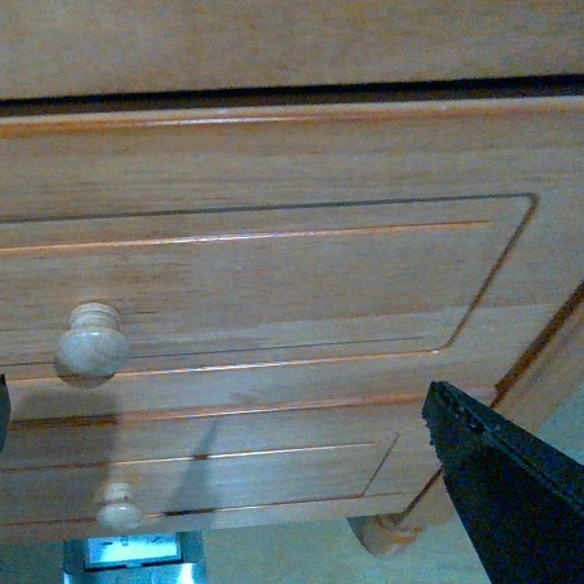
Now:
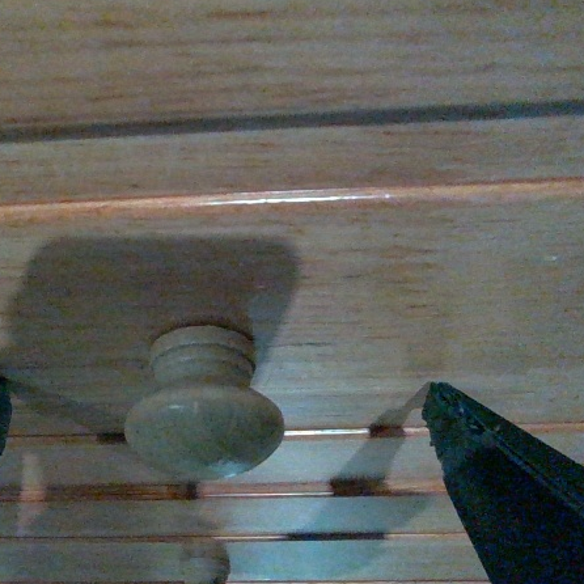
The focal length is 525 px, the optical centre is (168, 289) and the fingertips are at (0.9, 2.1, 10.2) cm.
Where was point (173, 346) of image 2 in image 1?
[78, 312]
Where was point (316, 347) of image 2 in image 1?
[149, 314]
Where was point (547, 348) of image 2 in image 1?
[263, 312]
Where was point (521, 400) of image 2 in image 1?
[265, 343]
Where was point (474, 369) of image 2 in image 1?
[232, 325]
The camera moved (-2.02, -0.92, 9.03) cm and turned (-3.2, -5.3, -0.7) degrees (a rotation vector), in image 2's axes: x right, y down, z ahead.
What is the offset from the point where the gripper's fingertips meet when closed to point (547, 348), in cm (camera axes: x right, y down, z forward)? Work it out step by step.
Match in image 1: (263, 312)
Lens distortion: small
Corrected for the turn = (263, 312) rotated by (3.2, 5.3, 0.7) degrees = (314, 284)
Parallax in x = 314 - 547 = -233 px
Pixels from centre = 314 - 168 = 146 px
Depth = (focal length * move right - pixels from centre * move ahead) / parallax = (525 * (-2.02) - 146 * 9.03) / (-233) = (-1060.5 - 1318.38) / (-233) = -2378.88 / (-233) = 10.2 cm
Right of the camera = (x - centre x) * depth / focal length = (547 - 168) * 10.2 / 525 = 7.4 cm
Down from the camera = (y - centre y) * depth / focal length = (348 - 289) * 10.2 / 525 = 1.1 cm
From the fingertips = (right, down, depth) - fingertips = (7.4, 1.1, 10.2) - (0.9, 2.1, 10.2) = (6.5, -1.0, 0.0) cm
If I closed now, would that point be between the fingertips? no
